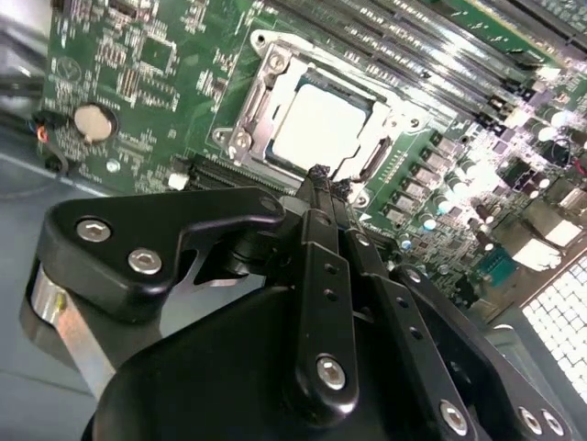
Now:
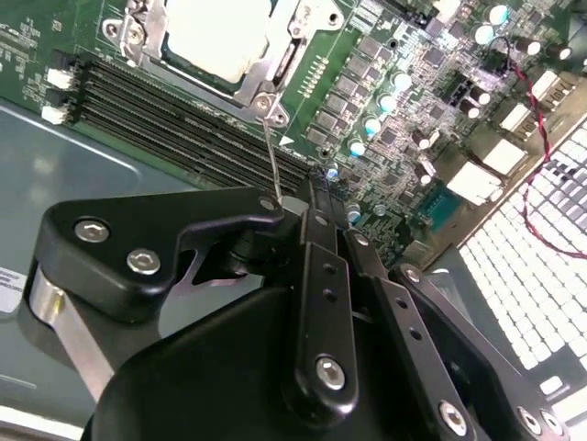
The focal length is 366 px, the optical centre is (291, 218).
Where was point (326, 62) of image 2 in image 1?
[406, 155]
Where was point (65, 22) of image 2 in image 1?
[180, 131]
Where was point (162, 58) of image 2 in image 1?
[265, 158]
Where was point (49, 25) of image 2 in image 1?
[165, 133]
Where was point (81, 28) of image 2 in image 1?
[193, 135]
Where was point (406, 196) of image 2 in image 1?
[468, 257]
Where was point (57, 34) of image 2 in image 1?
[171, 140]
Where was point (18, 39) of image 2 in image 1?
[137, 145]
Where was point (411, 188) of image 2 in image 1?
[472, 251]
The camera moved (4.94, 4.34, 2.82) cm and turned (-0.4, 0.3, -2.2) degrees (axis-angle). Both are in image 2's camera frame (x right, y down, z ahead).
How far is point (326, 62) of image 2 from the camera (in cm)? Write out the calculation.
Same point in image 1: (406, 155)
Lens distortion: small
Corrected for the turn = (406, 155) rotated by (0.4, -0.3, 2.2) degrees = (406, 157)
Shift in y = 157 − 62 = 95 px
Pixels from centre = 157 − 218 = -61 px
Depth = (focal length × move down − pixels from centre × move ahead) ÷ shift = (366 × 4.34 − (-61) × 2.82) ÷ 95 = (1588.44 − (-172.02)) ÷ 95 = 1760.46 ÷ 95 = 18.5 cm
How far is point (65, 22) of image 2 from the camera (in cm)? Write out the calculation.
Same point in image 1: (180, 131)
Lens distortion: small
Corrected for the turn = (180, 131) rotated by (0.4, -0.3, 2.2) degrees = (181, 124)
Shift in x = 181 − 65 = 116 px
Pixels from centre = 181 − 291 = -110 px
Depth = (focal length × move right − pixels from centre × move ahead) ÷ shift = (366 × 4.94 − (-110) × 2.82) ÷ 116 = (1808.04 − (-310.2)) ÷ 116 = 2118.24 ÷ 116 = 18.3 cm
